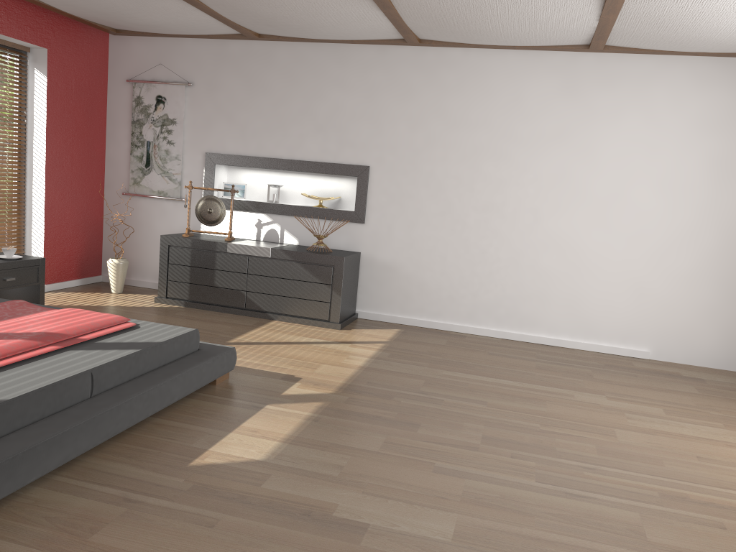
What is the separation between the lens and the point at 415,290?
223 inches

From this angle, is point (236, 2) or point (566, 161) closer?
point (236, 2)

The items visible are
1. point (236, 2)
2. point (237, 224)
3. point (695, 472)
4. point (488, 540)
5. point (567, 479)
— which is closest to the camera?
point (488, 540)

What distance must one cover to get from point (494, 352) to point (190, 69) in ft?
12.5

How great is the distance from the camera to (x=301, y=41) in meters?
5.44

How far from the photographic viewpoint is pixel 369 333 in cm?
523

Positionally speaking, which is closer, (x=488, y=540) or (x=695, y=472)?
(x=488, y=540)

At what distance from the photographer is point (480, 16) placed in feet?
13.4

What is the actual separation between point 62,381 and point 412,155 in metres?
3.68

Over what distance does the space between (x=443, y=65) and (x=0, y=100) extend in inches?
145

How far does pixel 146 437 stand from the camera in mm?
2845

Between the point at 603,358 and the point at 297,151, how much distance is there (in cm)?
317

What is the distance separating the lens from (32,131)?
18.2 ft

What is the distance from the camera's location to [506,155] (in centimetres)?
533

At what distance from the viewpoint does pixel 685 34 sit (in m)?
4.05

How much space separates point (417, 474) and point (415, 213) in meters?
3.19

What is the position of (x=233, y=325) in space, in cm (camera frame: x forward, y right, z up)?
(510, -107, -39)

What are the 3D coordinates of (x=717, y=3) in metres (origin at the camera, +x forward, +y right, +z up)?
(3.51, 1.92, 1.50)

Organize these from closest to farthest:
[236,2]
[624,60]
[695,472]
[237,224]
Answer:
[695,472], [236,2], [624,60], [237,224]

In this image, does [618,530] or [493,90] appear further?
[493,90]

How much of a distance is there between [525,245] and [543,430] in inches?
90.9

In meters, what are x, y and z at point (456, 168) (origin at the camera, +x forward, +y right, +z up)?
(5.45, 0.75, 0.92)

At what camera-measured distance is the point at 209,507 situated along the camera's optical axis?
230 cm
